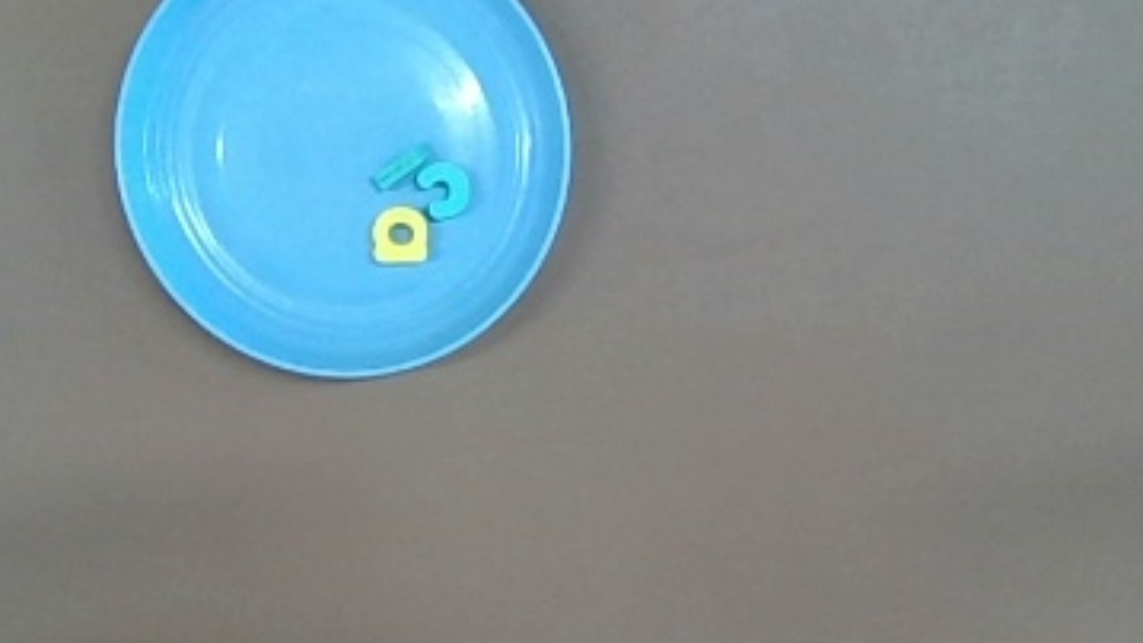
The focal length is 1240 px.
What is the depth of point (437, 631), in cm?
59.7
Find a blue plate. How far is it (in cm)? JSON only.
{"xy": [332, 49], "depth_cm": 54.2}
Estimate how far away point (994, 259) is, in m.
0.572
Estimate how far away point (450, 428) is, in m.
0.580
